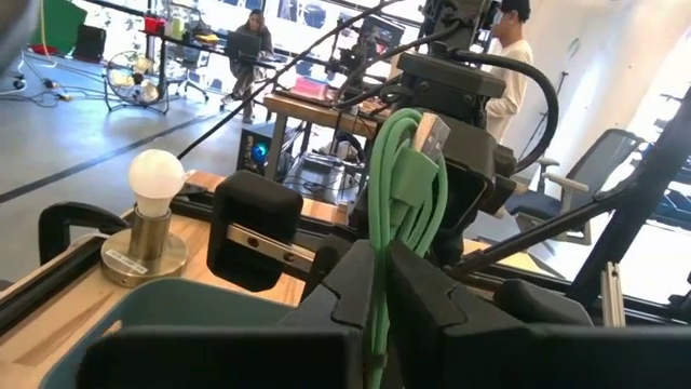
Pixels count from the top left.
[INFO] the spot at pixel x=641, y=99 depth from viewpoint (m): 3.74
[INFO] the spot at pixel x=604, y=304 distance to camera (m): 0.56
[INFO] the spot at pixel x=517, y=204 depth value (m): 2.16
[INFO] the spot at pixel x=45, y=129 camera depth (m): 2.78
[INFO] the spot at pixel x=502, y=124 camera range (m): 1.82
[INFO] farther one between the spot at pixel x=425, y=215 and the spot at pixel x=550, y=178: spot at pixel x=550, y=178
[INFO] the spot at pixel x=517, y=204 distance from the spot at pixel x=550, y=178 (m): 0.24
